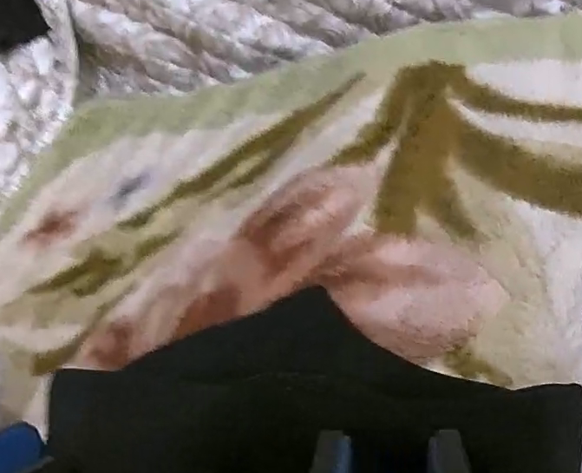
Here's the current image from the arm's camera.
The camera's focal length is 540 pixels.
Pixel [153, 434] — depth?
[A] 0.26m
[B] 0.16m
[C] 0.70m
[D] 0.43m
=> B
Pixel [335, 216] — depth?
[A] 0.09m
[B] 0.24m
[C] 0.14m
=> B
Pixel [462, 44] — depth?
[A] 0.31m
[B] 0.64m
[C] 1.33m
=> A
Pixel [405, 430] — depth?
[A] 0.04m
[B] 0.02m
[C] 0.13m
[D] 0.07m
=> C
Pixel [553, 9] — depth?
[A] 0.21m
[B] 0.13m
[C] 0.33m
[D] 0.52m
=> C
